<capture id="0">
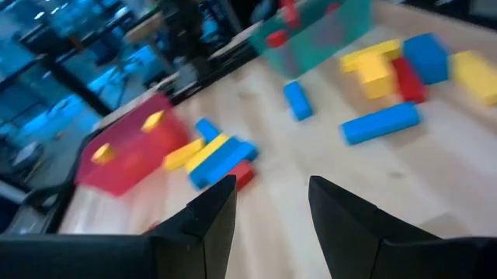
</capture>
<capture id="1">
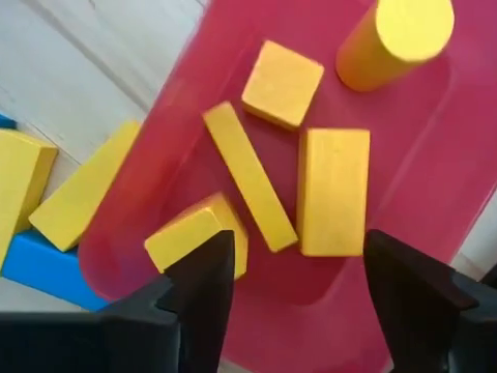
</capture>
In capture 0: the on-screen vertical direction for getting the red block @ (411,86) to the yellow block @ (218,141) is down
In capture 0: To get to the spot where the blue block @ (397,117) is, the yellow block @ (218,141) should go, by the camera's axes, 8.0 in to the right, 1.0 in up and 4.7 in back.
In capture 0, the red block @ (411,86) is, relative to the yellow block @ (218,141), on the right.
